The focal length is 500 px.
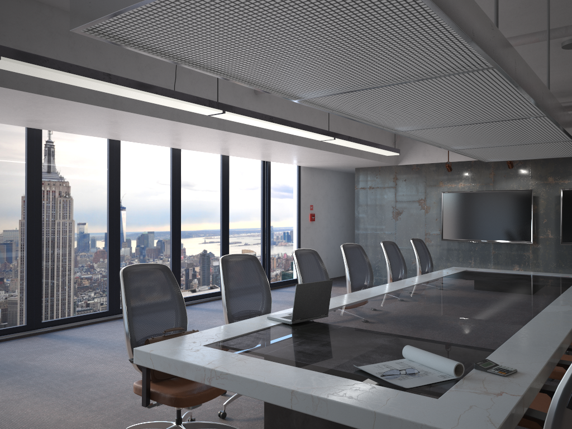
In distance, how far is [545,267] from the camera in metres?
8.67

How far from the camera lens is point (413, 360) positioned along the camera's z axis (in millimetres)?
2512

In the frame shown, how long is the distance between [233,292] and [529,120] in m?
2.92

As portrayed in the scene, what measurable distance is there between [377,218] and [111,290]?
576 cm

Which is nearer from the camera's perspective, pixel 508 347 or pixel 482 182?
pixel 508 347

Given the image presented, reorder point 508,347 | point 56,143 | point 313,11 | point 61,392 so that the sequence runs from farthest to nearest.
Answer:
point 56,143 > point 61,392 > point 508,347 > point 313,11

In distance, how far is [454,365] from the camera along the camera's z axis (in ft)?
7.46

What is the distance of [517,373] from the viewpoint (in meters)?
2.34

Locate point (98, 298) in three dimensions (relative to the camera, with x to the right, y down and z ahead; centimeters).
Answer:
(-263, 118, 694)

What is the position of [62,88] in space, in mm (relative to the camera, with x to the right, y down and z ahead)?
(-2022, -1139, 4477)

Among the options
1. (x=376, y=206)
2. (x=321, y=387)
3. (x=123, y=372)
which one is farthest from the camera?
(x=376, y=206)

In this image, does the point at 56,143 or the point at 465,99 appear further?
the point at 56,143

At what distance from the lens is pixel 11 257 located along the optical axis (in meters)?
6.00

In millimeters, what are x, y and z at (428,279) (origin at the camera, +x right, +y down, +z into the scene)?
(1665, 756, 5801)

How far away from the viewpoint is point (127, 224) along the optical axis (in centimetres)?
732

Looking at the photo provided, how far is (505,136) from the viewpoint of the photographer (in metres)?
5.13

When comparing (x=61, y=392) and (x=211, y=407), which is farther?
(x=61, y=392)

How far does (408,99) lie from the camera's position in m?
3.49

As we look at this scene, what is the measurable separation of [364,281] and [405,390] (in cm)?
361

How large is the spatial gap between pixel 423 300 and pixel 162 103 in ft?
9.33

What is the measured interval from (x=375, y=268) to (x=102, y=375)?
703 cm

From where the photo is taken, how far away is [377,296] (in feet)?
15.0

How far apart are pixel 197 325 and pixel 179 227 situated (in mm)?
2002
